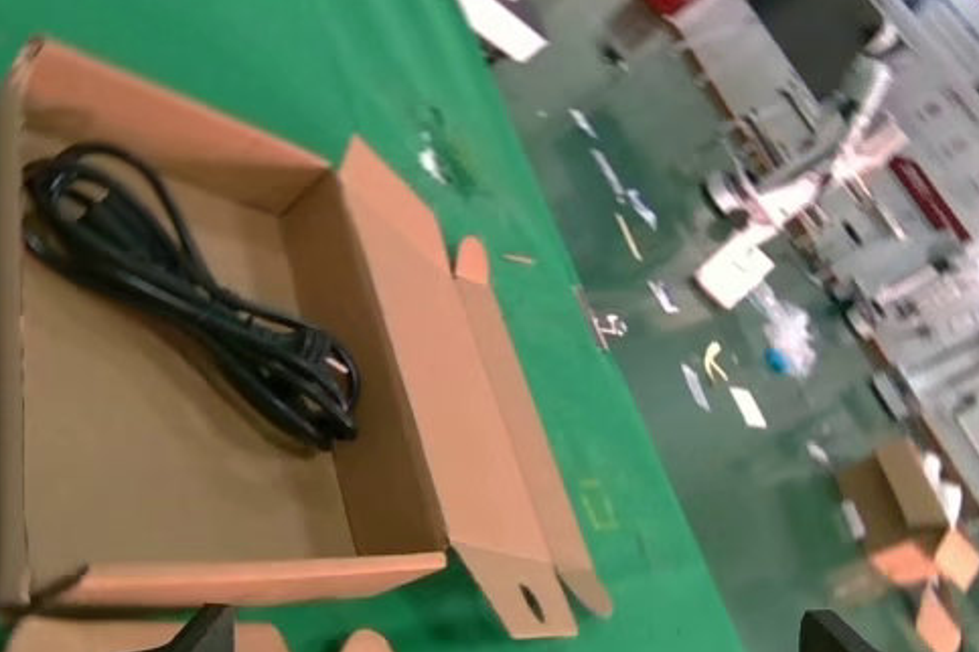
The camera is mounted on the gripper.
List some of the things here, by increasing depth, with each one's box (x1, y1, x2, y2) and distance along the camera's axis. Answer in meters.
- coiled black cable: [22, 144, 361, 450]; 0.351 m
- clear plastic bag: [748, 283, 817, 379]; 5.164 m

